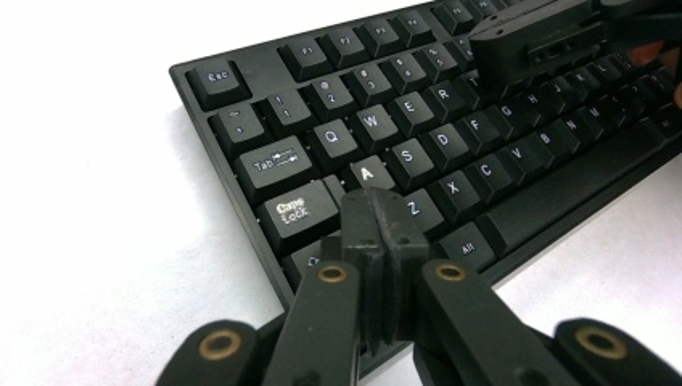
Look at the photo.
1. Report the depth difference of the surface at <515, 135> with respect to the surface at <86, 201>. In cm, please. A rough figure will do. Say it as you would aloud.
Three centimetres
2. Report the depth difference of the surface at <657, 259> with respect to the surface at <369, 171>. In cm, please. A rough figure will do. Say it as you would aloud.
Four centimetres
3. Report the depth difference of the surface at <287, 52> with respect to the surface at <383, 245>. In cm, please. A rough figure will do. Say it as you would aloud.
Seven centimetres
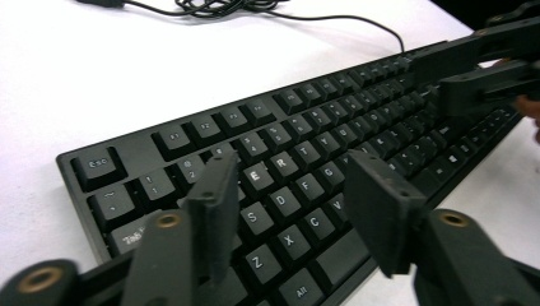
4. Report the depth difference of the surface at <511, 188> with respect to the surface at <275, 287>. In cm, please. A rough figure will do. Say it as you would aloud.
Twelve centimetres
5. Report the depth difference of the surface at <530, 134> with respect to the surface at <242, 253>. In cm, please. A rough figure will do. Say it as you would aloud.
Eighteen centimetres
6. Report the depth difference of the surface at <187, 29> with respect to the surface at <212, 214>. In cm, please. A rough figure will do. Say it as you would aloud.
Seventeen centimetres
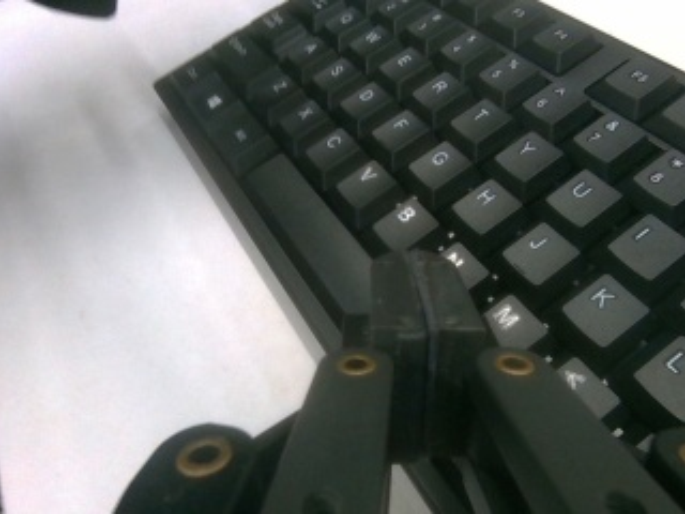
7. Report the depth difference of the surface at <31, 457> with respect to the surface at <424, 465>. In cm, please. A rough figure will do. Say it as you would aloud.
Five centimetres
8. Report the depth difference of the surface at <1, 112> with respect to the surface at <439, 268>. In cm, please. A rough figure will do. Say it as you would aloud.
Fifteen centimetres
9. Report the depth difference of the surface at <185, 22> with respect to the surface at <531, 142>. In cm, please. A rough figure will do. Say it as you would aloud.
Twelve centimetres
